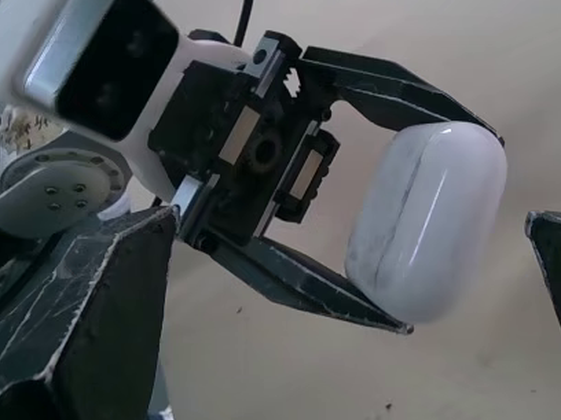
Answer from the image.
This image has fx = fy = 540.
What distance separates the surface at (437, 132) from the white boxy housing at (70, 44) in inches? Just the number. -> 3.7
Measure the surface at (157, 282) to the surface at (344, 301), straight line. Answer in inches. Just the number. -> 2.6
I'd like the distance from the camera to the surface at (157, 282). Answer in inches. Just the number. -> 3.6
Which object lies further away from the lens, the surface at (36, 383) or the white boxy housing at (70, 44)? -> white boxy housing at (70, 44)
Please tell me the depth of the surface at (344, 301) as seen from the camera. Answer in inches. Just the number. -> 5.7
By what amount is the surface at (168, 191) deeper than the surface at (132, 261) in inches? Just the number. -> 4.6
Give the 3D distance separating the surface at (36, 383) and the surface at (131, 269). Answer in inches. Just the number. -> 0.9
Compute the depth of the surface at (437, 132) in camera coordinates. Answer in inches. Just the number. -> 5.0
